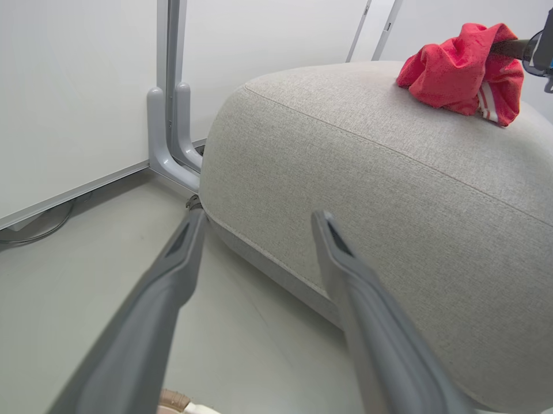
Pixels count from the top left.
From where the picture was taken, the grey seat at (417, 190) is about 11.3 inches away.
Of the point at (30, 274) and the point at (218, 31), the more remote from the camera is the point at (218, 31).
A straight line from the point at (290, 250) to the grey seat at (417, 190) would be 7.2 inches long.
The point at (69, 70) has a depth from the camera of 15.6 inches.
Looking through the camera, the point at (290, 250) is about 15.6 inches away.
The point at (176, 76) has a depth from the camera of 22.8 inches.
